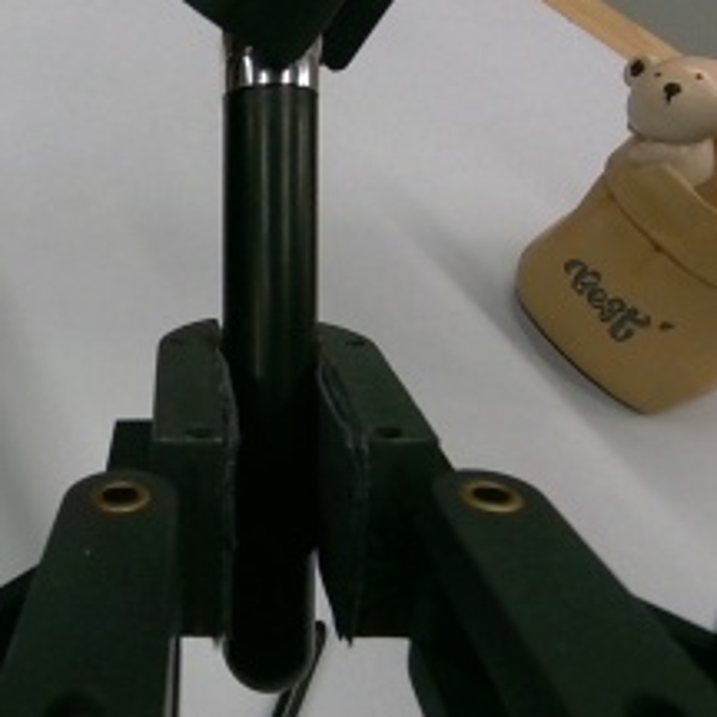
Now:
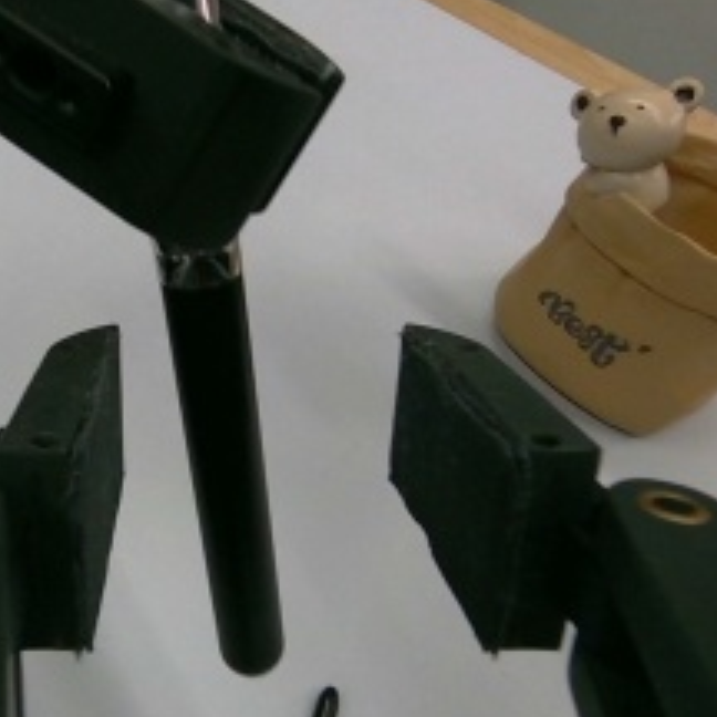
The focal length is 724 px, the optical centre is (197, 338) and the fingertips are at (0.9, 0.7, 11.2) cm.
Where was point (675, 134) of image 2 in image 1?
out of view
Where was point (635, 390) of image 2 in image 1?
[650, 366]
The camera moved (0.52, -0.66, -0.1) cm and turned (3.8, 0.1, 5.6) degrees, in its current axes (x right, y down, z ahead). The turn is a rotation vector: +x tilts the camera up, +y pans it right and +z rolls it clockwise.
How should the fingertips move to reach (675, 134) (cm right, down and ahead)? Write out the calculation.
In image 1: out of view, so can't triangulate
Estimated depth: about 20.5 cm
Right of the camera: about 13.7 cm
Down from the camera: about -5.8 cm
From the fingertips = (right, down, depth) - fingertips = (13.7, -5.8, 20.5) - (0.9, 0.7, 11.2) = (12.8, -6.5, 9.3) cm
Between the fingers? no
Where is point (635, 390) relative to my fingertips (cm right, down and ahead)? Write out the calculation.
In image 1: (650, 366)
Lens distortion: small
Corrected for the turn = (650, 366) rotated by (-3.8, -0.1, -5.6) degrees = (652, 370)
Shift in y = 370 - 390 = -20 px
Pixels from centre = 370 - 338 = 32 px
Depth = (focal length * move down - pixels from centre * move ahead) / shift = (724 * (-0.66) - 32 * (-0.1)) / (-20) = (-477.84 - (-3.2)) / (-20) = -474.64 / (-20) = 23.7 cm
Right of the camera = (x - centre x) * depth / focal length = (635 - 197) * 23.7 / 724 = 14.3 cm
Down from the camera = (y - centre y) * depth / focal length = (390 - 338) * 23.7 / 724 = 1.7 cm
From the fingertips = (right, down, depth) - fingertips = (14.3, 1.7, 23.7) - (0.9, 0.7, 11.2) = (13.4, 1.0, 12.5) cm
Between the fingers? no
